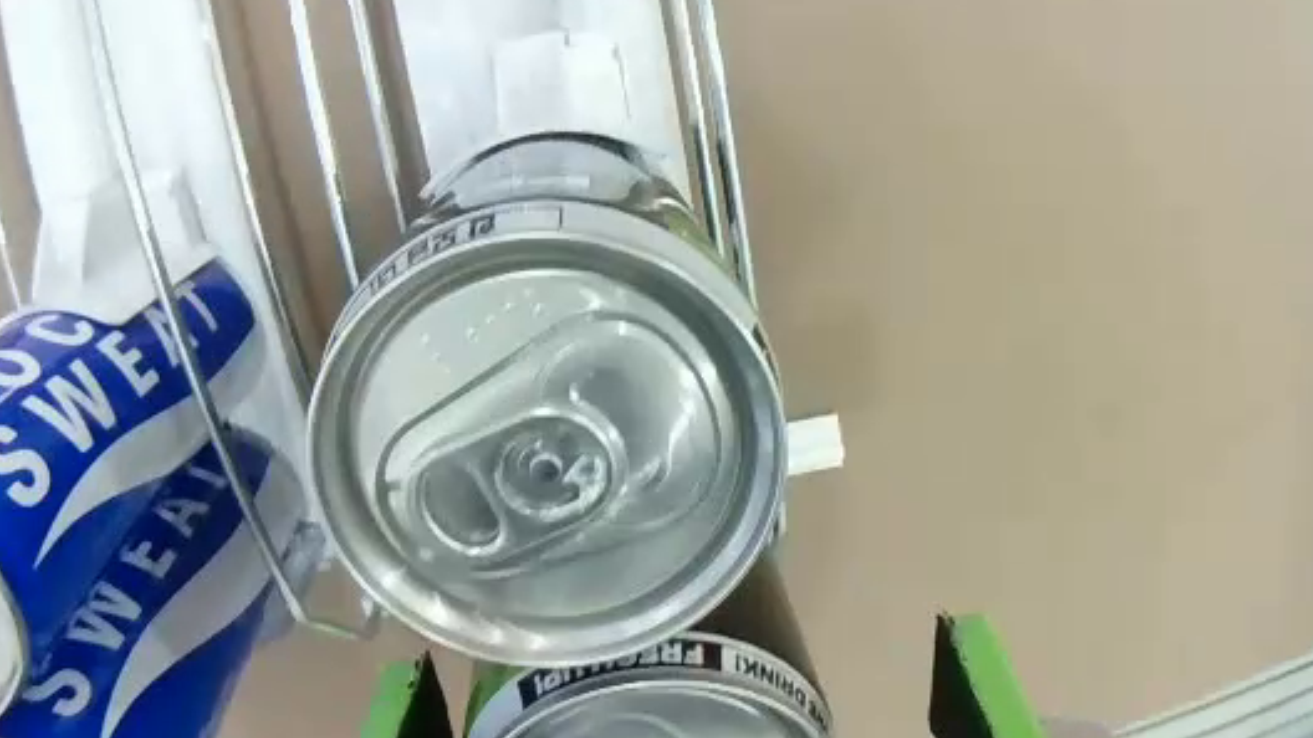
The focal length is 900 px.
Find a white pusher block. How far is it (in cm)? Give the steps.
Position in the image: (563, 88)
Edges: (495, 88), (624, 86)
Size in pixels = √((624 − 495)² + (88 − 86)²) = 129 px
True size ≈ 3.3 cm
Distance = focal length × true size ÷ size in pixels = 900 × 3.3 ÷ 129 = 23.0 cm
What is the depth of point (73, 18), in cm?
19.1
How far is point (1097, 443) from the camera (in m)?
0.277
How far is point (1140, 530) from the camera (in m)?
0.293
